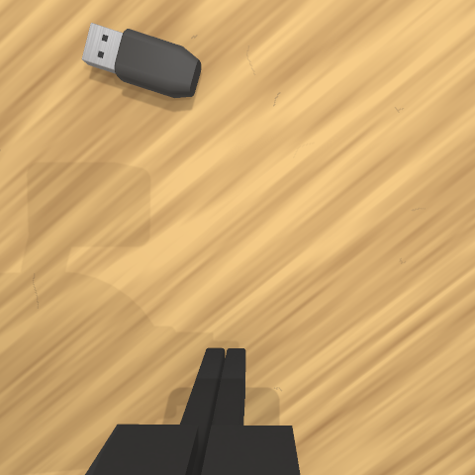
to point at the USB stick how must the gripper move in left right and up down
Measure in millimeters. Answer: left: 24 mm, then up: 104 mm
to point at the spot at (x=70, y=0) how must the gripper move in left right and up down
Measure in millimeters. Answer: left: 52 mm, then up: 128 mm
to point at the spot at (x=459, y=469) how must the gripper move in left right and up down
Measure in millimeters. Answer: right: 89 mm, then down: 43 mm
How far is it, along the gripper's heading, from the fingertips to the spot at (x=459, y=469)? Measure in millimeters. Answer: 5 mm
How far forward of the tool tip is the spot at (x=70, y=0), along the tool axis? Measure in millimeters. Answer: 5 mm
